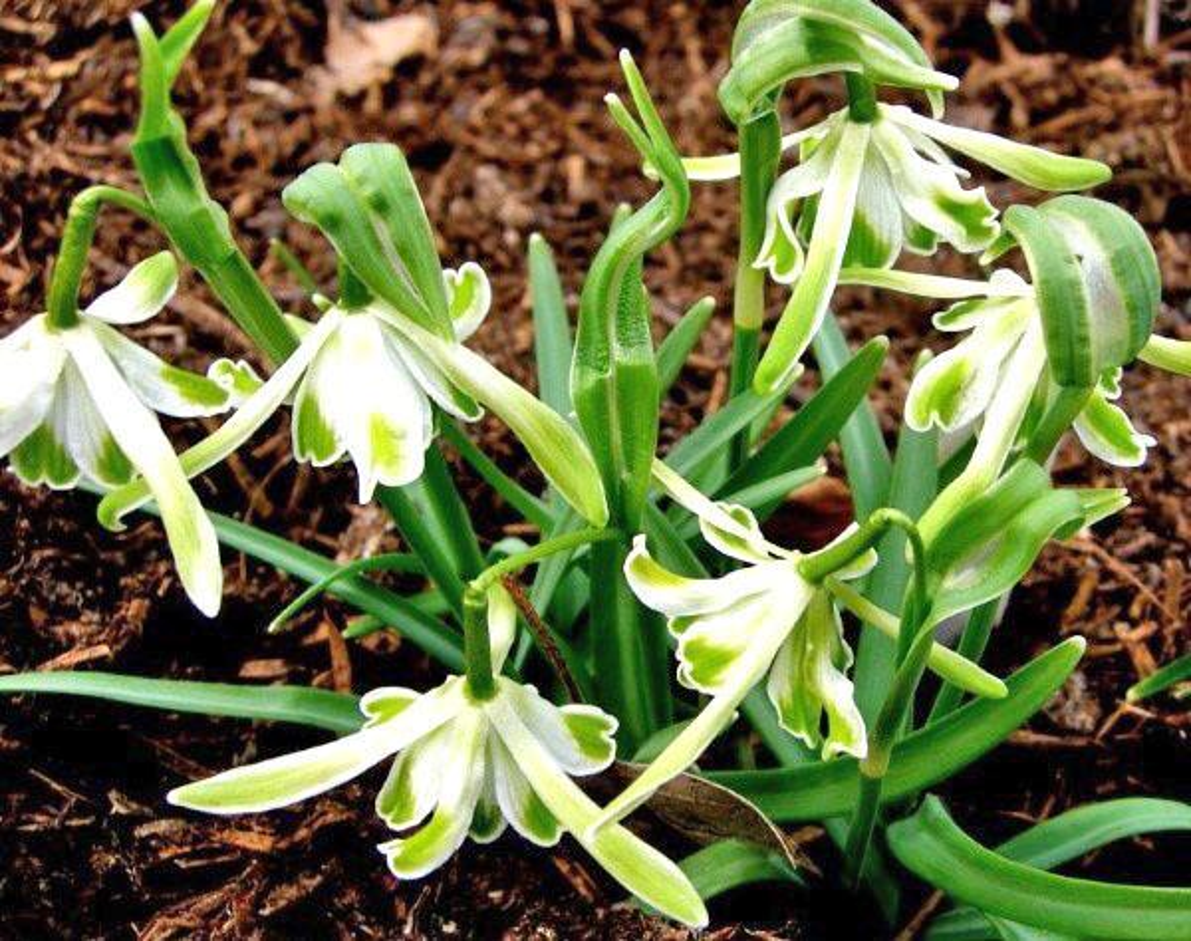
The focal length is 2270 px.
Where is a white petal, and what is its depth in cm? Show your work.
Pixel: (153, 469)
Edges: (78, 326), (219, 604)
Apparent size = √((219 − 78)² + (604 − 326)²) = 312 px
Actual size ≈ 3.5 cm
Distance from the camera = focal length × actual size ÷ apparent size = 2270 × 3.5 ÷ 312 = 25.5 cm
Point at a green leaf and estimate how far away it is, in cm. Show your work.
Pixel: (912, 749)
Edges: (761, 808), (1082, 650)
Apparent size = √((1082 − 761)² + (808 − 650)²) = 358 px
Actual size ≈ 4.5 cm
Distance from the camera = focal length × actual size ÷ apparent size = 2270 × 4.5 ÷ 358 = 28.5 cm
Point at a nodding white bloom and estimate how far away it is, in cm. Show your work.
Pixel: (467, 777)
Edges: (177, 789), (681, 872)
Apparent size = √((681 − 177)² + (872 − 789)²) = 511 px
Actual size ≈ 5.8 cm
Distance from the camera = focal length × actual size ÷ apparent size = 2270 × 5.8 ÷ 511 = 25.8 cm
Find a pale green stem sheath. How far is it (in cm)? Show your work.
Pixel: (751, 245)
Edges: (735, 459), (763, 114)
Apparent size = √((763 − 735)² + (459 − 114)²) = 346 px
Actual size ≈ 4.2 cm
Distance from the camera = focal length × actual size ÷ apparent size = 2270 × 4.2 ÷ 346 = 27.6 cm
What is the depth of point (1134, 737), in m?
0.34
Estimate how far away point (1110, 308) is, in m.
0.24
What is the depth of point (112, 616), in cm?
34.6
